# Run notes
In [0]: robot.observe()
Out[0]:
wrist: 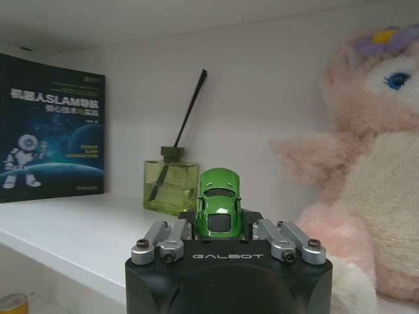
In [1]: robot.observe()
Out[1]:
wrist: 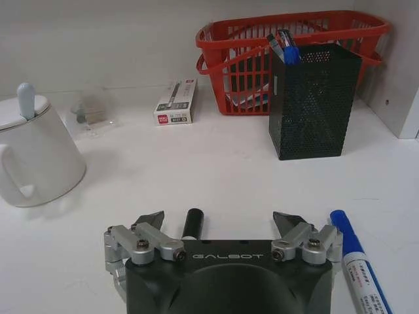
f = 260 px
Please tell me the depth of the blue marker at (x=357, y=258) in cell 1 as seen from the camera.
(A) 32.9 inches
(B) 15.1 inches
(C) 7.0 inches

(C)

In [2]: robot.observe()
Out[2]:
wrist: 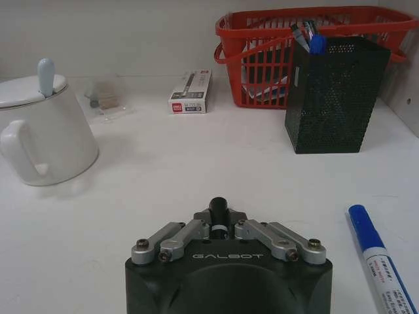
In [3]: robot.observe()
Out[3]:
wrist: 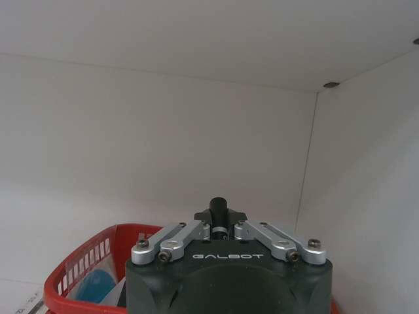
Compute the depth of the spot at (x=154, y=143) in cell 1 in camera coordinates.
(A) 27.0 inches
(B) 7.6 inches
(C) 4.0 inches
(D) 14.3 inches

(D)

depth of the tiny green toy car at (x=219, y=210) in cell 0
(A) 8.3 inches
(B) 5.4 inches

(A)

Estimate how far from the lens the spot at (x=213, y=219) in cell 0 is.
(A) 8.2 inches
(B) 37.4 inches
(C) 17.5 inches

(A)

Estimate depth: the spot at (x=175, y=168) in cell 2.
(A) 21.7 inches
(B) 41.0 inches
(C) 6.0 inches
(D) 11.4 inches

(D)

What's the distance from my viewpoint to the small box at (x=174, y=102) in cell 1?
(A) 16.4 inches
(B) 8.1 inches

(A)

